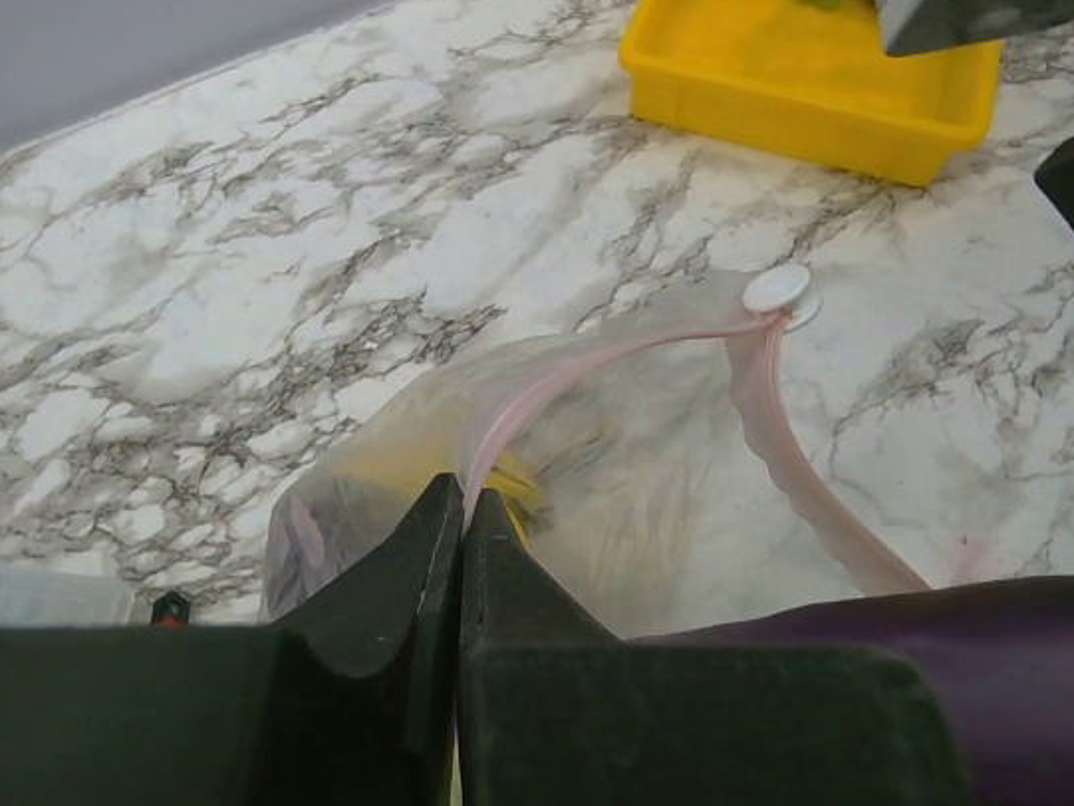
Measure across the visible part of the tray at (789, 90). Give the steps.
True size ≈ 24.7 cm
Opposite edges: (638, 6), (995, 98)
Size in pixels = √((995 − 638)² + (98 − 6)²) = 369 px
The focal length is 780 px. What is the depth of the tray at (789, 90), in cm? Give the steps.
Distance = focal length × true size ÷ size in pixels = 780 × 24.7 ÷ 369 = 52.2 cm
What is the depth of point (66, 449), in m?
0.479
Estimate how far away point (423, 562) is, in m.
0.100
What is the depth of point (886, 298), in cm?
50.8
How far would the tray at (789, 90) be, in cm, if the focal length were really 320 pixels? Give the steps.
Distance = focal length × true size ÷ size in pixels = 320 × 24.7 ÷ 369 = 21.4 cm
